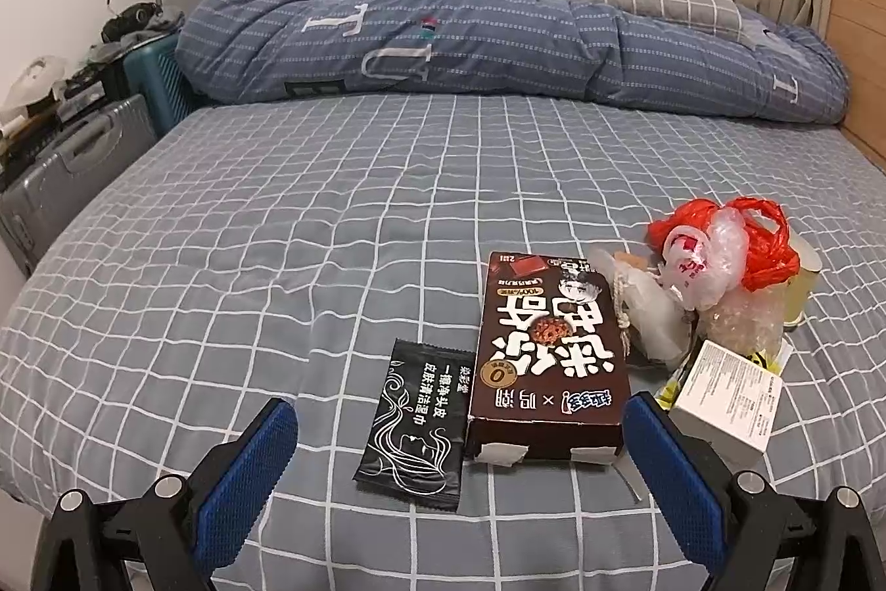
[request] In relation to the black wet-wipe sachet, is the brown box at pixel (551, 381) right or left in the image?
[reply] Right
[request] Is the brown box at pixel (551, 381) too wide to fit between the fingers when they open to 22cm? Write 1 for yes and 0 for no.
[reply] 0
